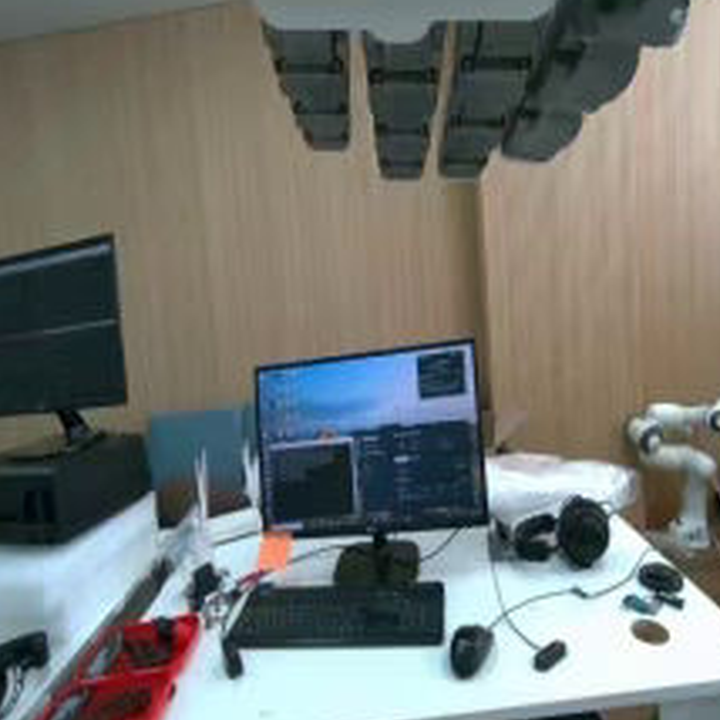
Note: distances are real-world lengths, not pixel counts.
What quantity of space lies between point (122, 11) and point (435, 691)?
3.101 metres

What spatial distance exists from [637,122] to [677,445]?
139.7 centimetres

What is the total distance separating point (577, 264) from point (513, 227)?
15.64 inches

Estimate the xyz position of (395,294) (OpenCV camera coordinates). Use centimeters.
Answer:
(22.1, -30.7, 286.2)

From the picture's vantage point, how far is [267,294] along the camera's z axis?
289.5 cm

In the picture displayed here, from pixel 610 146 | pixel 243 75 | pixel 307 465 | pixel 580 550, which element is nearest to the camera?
pixel 580 550

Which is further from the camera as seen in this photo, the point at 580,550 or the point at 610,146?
the point at 610,146

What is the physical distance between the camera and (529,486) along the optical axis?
1.101m

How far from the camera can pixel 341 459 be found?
110.7 centimetres

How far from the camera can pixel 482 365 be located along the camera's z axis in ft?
9.046

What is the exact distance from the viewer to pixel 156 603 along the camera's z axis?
1.114m

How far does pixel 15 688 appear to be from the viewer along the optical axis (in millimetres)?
900

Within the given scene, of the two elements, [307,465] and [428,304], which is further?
[428,304]

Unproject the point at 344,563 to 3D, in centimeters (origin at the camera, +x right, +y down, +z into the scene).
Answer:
(-3.6, 37.6, 113.3)

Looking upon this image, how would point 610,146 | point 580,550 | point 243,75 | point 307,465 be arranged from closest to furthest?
point 580,550 → point 307,465 → point 610,146 → point 243,75

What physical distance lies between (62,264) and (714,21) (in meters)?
3.219

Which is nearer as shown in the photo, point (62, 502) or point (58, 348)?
point (62, 502)

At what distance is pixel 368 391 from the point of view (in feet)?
3.606

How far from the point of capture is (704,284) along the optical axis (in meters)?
2.561

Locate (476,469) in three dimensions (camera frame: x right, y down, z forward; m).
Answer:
(0.264, 0.187, 1.044)

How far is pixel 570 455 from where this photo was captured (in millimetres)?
2646

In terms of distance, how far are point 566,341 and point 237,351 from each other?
1.982 meters

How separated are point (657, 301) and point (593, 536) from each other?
81.30 inches
